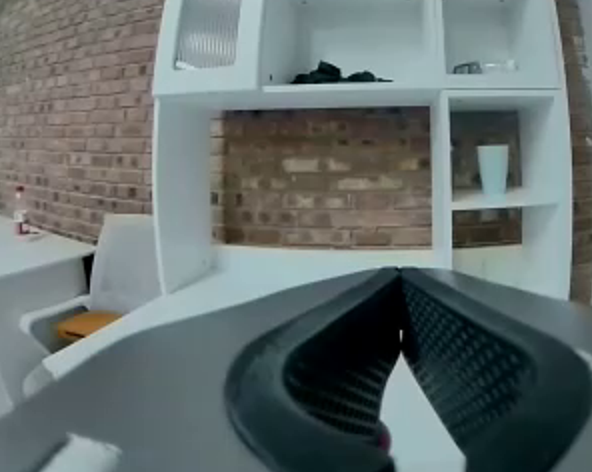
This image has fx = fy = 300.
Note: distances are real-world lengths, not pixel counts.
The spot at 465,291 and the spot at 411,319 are 26 millimeters apart.
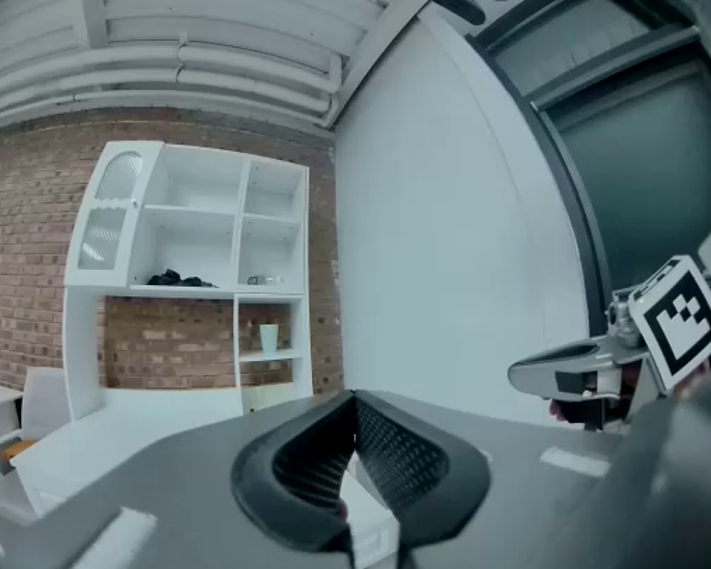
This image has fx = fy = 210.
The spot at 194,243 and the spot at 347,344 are 985 millimeters apart.
